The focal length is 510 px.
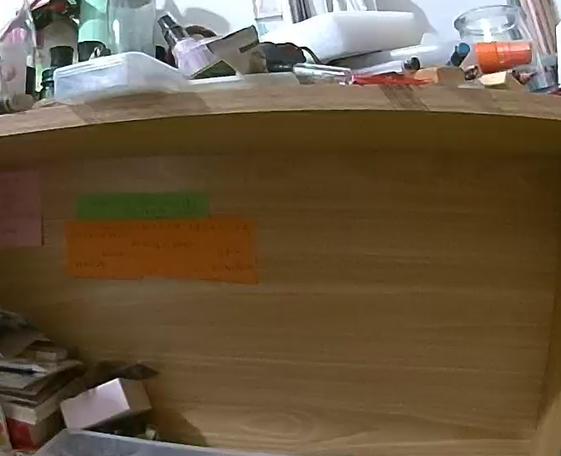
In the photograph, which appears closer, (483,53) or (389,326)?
(483,53)

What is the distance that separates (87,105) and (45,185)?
26.6 centimetres

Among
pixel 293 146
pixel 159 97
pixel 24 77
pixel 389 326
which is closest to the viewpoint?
pixel 159 97

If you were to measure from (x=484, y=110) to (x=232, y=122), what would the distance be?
0.505 feet

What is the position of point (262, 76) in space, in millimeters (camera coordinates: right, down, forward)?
(-8, -88, 290)

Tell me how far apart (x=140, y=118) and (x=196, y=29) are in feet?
0.62

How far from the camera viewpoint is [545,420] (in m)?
0.46

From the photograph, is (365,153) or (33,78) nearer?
(33,78)

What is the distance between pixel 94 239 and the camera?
0.52m

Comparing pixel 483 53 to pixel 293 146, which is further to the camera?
pixel 293 146

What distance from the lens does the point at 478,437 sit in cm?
49.0

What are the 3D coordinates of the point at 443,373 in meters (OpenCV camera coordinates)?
(0.171, 0.140, 0.493)

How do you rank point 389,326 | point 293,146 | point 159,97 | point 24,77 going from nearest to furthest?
point 159,97
point 24,77
point 293,146
point 389,326

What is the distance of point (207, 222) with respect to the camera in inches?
19.92

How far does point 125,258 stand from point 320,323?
0.688ft

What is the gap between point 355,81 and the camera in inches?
11.32

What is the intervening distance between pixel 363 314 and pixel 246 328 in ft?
0.39

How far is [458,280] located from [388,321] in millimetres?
81

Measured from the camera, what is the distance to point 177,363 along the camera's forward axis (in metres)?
0.51

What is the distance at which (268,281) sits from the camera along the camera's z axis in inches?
19.86

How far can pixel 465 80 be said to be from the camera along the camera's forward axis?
284 mm

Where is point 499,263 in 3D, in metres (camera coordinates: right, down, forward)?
(0.221, 0.026, 0.484)

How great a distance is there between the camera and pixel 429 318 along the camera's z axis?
49.3 cm
